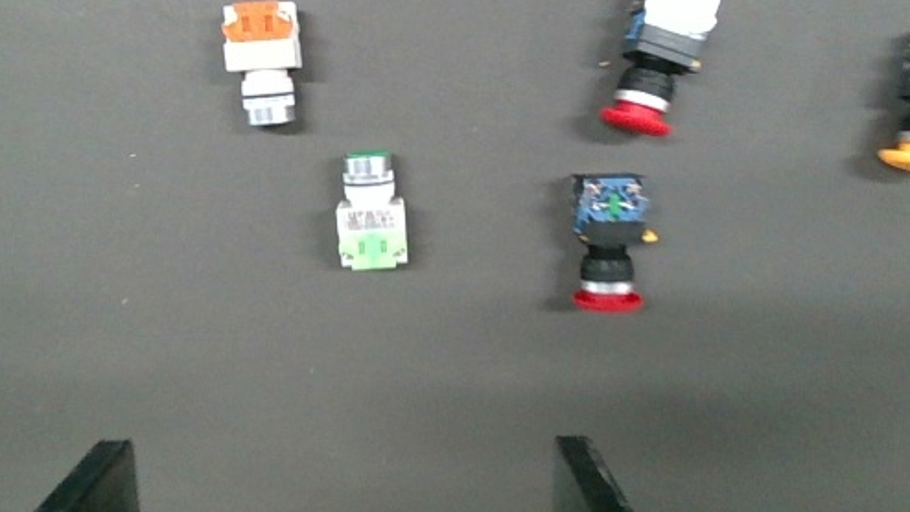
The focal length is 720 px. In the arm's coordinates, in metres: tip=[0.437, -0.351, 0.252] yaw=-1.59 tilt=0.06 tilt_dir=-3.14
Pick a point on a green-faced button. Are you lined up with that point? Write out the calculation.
Green-faced button: at (371, 214)
Going straight down, the gripper lands at: (372, 267)
Gap right in the picture ≈ 0.000 m
Gap up in the picture ≈ 0.029 m
Picture right, in the arm's axes = (cos(yaw), sin(yaw)) = (cos(-1.59), sin(-1.59)) = (-0.019, -1.000)
Picture up, in the arm's axes = (-sin(yaw), cos(yaw)) = (1.000, -0.019)
Move = gap right · picture right + gap up · picture up = 0.000 · (-0.019, -1.000) + 0.029 · (1.000, -0.019) = (0.029, -0.001) m
Target = tip + move = (0.437, -0.351) + (0.029, -0.001) = (0.466, -0.352) m
Length of the move = √(0.029² + (-0.001)²) = 0.029 m
Lined up (within 0.02 m)? 0.029 ≥ 0.02, so no
